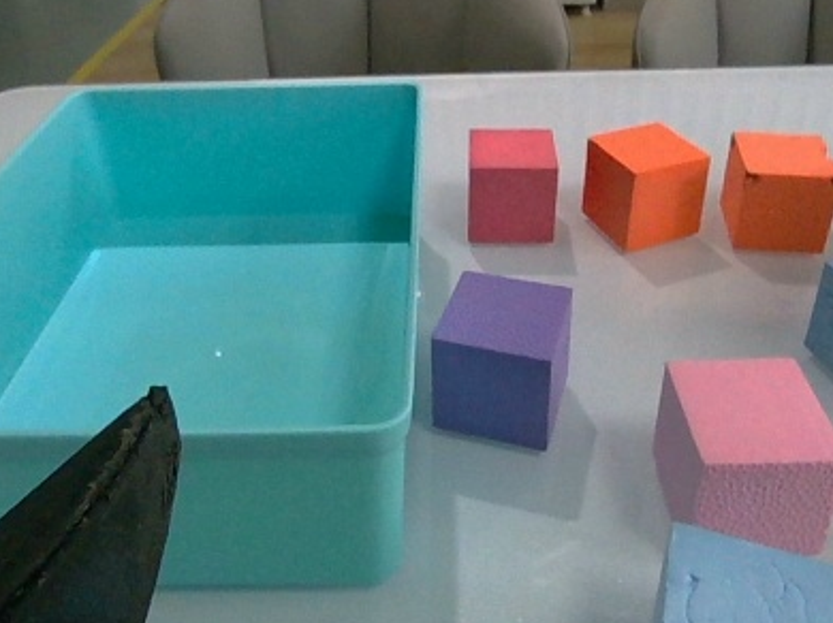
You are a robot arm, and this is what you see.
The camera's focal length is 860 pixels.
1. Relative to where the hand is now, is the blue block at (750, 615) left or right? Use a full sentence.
Measured against the claw, the blue block at (750, 615) lies right.
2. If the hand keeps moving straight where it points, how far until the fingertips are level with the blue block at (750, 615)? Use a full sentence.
Counting only the direction the gripper points, the blue block at (750, 615) is ahead of the jaw tips by 9 centimeters.
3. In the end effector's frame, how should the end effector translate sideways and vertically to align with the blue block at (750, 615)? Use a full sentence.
To center the blue block at (750, 615) on the tool axis, the gripper moves 10 centimeters right and 19 centimeters down.
